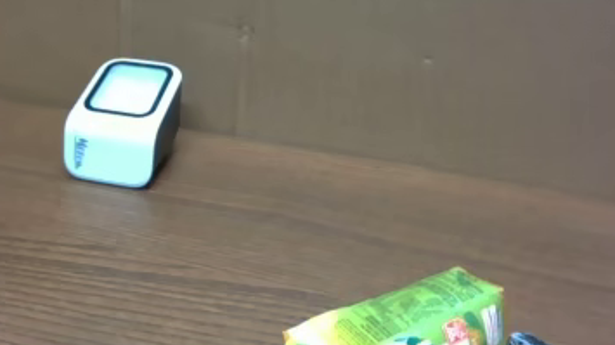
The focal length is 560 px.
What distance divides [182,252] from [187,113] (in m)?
0.262

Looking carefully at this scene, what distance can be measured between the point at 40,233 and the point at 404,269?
0.291 metres

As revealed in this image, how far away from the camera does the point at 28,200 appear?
0.470 metres

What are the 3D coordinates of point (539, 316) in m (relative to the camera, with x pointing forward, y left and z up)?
(0.429, -0.162, -0.102)

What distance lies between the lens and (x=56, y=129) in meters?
0.611

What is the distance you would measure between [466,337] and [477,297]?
24 mm

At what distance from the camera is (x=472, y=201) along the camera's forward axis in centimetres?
57.7

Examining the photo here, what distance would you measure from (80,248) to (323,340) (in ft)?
0.706

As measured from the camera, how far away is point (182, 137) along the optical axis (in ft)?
2.078

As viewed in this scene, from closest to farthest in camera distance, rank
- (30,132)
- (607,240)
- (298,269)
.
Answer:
1. (298,269)
2. (607,240)
3. (30,132)

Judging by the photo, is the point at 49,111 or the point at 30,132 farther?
the point at 49,111

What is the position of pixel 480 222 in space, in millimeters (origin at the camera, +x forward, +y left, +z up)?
(543, -155, -46)

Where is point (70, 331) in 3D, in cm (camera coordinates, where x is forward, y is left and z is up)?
(33.9, 15.0, -10.1)

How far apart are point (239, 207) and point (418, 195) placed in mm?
180

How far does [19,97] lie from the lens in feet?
2.255

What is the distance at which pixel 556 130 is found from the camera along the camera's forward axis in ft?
1.968

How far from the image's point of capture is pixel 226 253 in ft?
1.445

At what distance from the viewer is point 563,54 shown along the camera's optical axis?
56.7cm

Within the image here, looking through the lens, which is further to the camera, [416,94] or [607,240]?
[416,94]

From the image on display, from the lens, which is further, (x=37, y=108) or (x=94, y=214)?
(x=37, y=108)

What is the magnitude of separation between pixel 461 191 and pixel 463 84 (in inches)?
4.26

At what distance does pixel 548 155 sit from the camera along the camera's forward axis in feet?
2.005

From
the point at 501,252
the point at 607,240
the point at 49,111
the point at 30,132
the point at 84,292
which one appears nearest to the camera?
the point at 84,292
